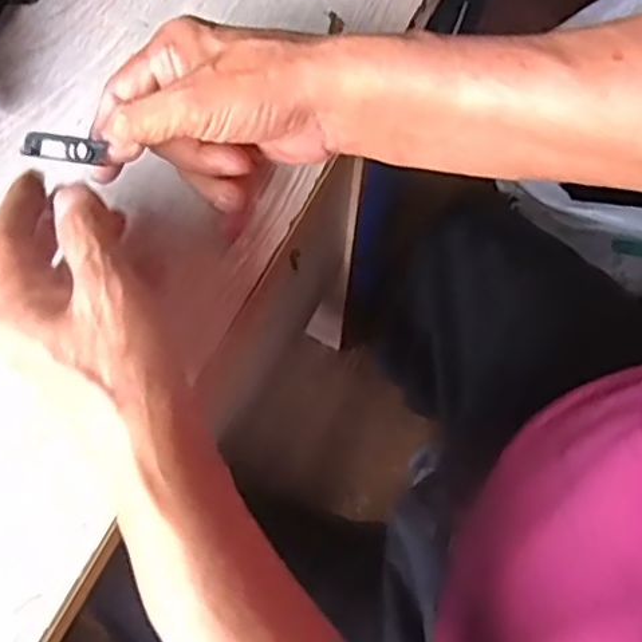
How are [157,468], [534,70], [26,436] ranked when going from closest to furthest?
[157,468] → [534,70] → [26,436]

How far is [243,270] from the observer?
40.0cm

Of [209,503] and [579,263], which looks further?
[579,263]

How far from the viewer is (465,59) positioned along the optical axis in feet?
1.085

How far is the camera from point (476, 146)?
1.164ft

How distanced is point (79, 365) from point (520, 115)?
213 mm

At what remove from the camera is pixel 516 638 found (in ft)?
1.219

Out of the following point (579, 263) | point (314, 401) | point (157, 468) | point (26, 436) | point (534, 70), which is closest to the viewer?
point (157, 468)

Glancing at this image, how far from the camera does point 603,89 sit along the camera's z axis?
0.326 m

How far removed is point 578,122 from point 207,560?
0.235 meters

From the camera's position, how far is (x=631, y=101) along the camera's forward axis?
326 millimetres

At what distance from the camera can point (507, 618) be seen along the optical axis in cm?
38.2

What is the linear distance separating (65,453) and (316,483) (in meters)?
0.796

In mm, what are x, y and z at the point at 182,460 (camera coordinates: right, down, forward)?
(-53, 53, 299)

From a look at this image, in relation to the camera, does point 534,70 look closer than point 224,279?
Yes

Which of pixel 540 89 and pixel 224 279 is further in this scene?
pixel 224 279

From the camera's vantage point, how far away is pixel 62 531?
35.7 centimetres

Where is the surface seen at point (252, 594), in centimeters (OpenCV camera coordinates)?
(-2.7, 10.4, 30.8)

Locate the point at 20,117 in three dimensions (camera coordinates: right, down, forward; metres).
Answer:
(-0.174, -0.118, 0.425)

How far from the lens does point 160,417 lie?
295 mm

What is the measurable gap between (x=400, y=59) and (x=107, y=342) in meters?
0.174

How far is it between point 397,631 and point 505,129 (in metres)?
0.308

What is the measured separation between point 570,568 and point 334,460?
0.822 m
